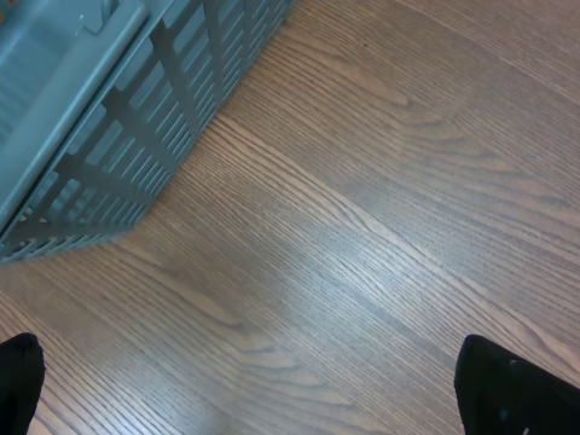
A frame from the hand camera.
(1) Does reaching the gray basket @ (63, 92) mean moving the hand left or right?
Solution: left
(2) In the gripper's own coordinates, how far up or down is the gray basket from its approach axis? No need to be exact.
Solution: up by 5 centimeters
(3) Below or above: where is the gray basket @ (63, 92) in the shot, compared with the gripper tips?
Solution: above
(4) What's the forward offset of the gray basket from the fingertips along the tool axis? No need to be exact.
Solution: 7 centimeters
